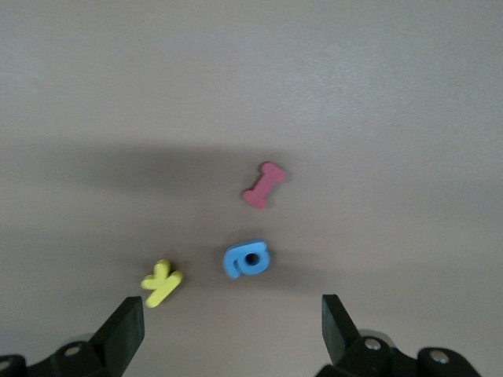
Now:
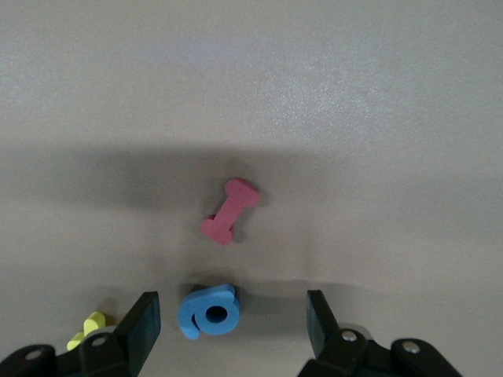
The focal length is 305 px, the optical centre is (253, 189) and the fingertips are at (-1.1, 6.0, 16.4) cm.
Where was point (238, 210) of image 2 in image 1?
[270, 184]
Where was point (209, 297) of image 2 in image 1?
[247, 247]
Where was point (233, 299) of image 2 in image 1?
[264, 249]
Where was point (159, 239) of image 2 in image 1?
[211, 206]
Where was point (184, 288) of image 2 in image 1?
[228, 241]
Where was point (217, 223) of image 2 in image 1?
[254, 194]
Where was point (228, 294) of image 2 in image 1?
[261, 245]
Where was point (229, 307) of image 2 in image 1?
[261, 254]
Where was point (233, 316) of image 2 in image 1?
[264, 261]
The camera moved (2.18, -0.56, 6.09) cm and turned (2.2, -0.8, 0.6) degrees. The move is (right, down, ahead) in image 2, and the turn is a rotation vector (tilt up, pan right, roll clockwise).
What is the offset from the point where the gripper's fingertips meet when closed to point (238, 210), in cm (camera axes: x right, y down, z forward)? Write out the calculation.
Match in image 1: (270, 184)
Lens distortion: small
Corrected for the turn = (270, 184) rotated by (-2.2, 0.8, -0.6) degrees = (274, 196)
Shift in x = 274 − 238 = 36 px
Pixels from centre = 274 − 253 = 21 px
Depth = (focal length × move right − pixels from centre × move ahead) ÷ shift = (305 × 2.18 − 21 × 6.09) ÷ 36 = (664.9 − 127.89) ÷ 36 = 537.01 ÷ 36 = 14.9 cm
Right of the camera = (x − centre x) × depth ÷ focal length = (238 − 253) × 14.9 ÷ 305 = -0.7 cm
Down from the camera = (y − centre y) × depth ÷ focal length = (210 − 189) × 14.9 ÷ 305 = 1.0 cm
Offset = (right, down, depth) − fingertips = (-0.7, 1.0, 14.9) − (-1.1, 6.0, 16.4) = (0.4, -5.0, -1.5) cm
Between the fingers? no
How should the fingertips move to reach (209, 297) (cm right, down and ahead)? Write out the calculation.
Match in image 1: (247, 247)
Lens distortion: small
Corrected for the turn = (247, 247) rotated by (-2.2, 0.8, -0.6) degrees = (252, 259)
Shift in x = 252 − 209 = 43 px
Pixels from centre = 252 − 253 = -1 px
Depth = (focal length × move right − pixels from centre × move ahead) ÷ shift = (305 × 2.18 − (-1) × 6.09) ÷ 43 = (664.9 − (-6.09)) ÷ 43 = 670.99 ÷ 43 = 15.6 cm
Right of the camera = (x − centre x) × depth ÷ focal length = (209 − 253) × 15.6 ÷ 305 = -2.3 cm
Down from the camera = (y − centre y) × depth ÷ focal length = (297 − 189) × 15.6 ÷ 305 = 5.5 cm
Offset = (right, down, depth) − fingertips = (-2.3, 5.5, 15.6) − (-1.1, 6.0, 16.4) = (-1.2, -0.5, -0.8) cm
Between the fingers? yes
